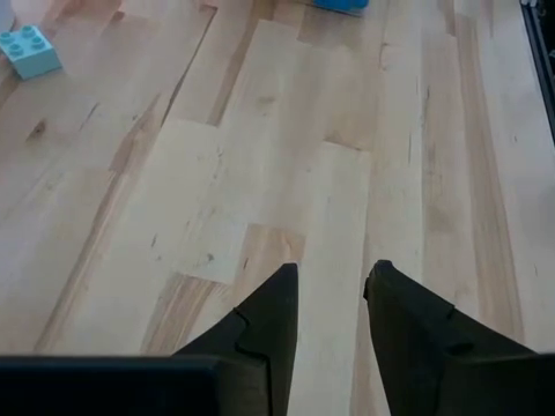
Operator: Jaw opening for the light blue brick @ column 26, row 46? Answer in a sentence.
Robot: From the image, the width of the light blue brick @ column 26, row 46 is estimated at 3.2cm.
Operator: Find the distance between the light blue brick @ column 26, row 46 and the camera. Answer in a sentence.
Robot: Measured from the camera, the light blue brick @ column 26, row 46 is 29.4cm away.
